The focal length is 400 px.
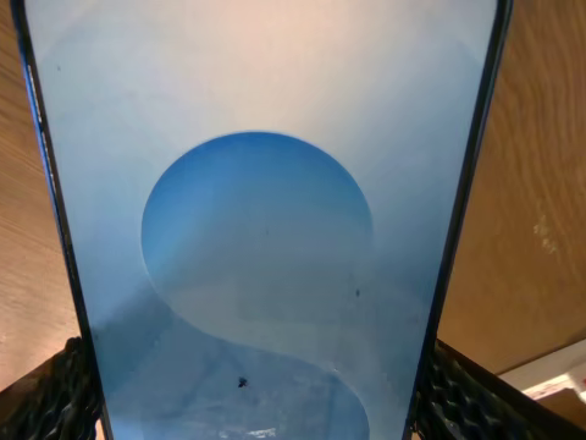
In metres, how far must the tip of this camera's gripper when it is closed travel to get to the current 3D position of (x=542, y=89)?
0.218

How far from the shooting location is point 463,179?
7.4 cm

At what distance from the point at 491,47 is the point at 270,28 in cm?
3.6

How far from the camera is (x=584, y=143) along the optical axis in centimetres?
25.7

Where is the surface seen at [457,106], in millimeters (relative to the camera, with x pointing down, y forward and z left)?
(-19, 69, -27)

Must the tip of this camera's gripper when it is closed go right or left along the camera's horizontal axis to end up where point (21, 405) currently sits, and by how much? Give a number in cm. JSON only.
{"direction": "left", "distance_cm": 3.5}

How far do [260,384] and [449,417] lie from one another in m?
0.040

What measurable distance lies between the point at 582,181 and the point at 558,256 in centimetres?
8.4

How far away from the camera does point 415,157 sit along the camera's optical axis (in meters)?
0.072

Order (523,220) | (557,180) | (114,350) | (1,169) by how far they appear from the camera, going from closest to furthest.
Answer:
(114,350)
(1,169)
(557,180)
(523,220)

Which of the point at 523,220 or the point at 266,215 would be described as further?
the point at 523,220

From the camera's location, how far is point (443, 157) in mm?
72

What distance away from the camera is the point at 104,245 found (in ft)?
0.247

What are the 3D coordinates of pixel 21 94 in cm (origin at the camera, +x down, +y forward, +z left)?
(-5.4, 16.1, 11.7)

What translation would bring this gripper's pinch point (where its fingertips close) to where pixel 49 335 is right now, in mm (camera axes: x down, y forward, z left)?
(50, 176, 167)

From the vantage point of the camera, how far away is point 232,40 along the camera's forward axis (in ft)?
0.208

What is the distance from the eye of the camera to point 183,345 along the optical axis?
8.5cm

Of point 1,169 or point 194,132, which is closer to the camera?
point 194,132

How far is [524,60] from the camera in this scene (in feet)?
0.682

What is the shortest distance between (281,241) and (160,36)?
4.1 cm

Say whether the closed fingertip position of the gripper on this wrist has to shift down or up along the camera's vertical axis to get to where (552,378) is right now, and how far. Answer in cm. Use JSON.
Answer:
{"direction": "down", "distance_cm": 14.7}

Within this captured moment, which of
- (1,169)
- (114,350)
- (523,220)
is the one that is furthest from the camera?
(523,220)

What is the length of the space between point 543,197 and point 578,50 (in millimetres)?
105

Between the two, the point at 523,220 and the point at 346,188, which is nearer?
the point at 346,188

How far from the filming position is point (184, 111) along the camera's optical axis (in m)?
0.067

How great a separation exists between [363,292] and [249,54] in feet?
0.164

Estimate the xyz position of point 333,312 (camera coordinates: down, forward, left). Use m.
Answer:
(0.019, 0.083, -0.008)
